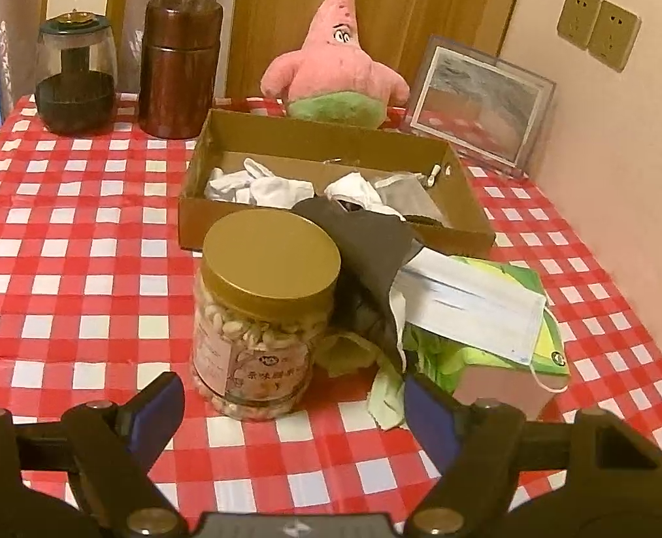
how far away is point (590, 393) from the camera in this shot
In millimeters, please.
444
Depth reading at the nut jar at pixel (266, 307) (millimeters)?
290
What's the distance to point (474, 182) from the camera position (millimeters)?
719
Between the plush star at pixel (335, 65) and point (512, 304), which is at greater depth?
plush star at pixel (335, 65)
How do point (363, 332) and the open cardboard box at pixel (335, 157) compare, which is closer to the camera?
point (363, 332)
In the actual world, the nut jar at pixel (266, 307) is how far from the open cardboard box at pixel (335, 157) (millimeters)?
411
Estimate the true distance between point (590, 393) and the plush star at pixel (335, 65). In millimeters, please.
533
